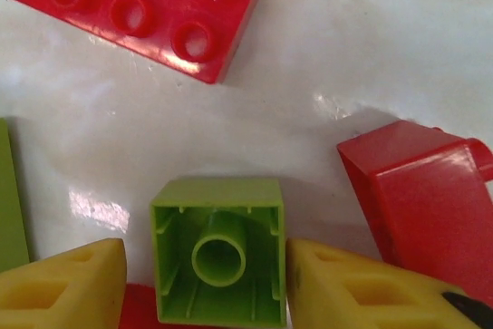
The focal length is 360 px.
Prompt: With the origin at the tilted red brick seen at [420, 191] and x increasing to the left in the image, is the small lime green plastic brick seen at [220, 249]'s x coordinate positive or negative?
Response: positive

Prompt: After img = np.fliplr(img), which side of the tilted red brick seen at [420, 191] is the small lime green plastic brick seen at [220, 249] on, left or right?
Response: right

